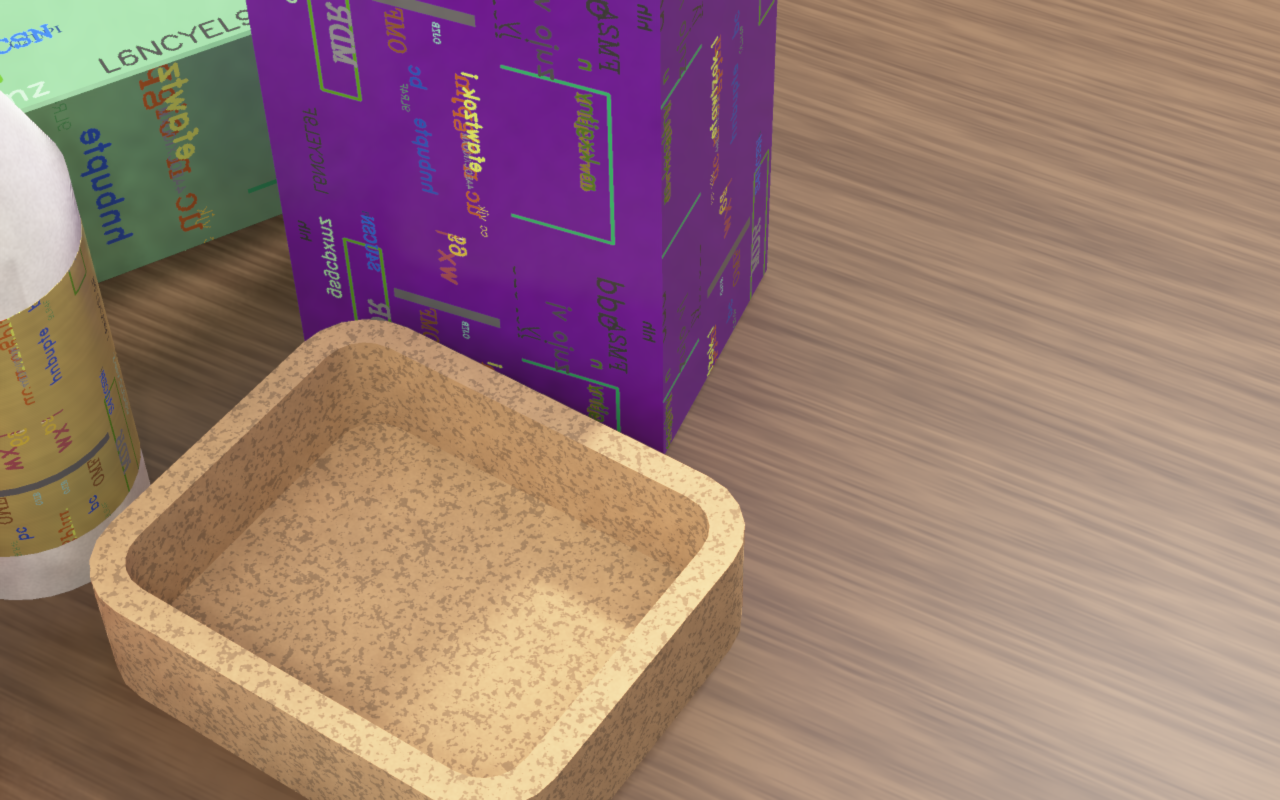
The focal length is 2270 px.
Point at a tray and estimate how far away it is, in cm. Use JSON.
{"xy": [421, 581], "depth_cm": 49.3}
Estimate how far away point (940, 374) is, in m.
0.54
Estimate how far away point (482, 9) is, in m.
0.45
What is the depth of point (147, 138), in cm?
54.0
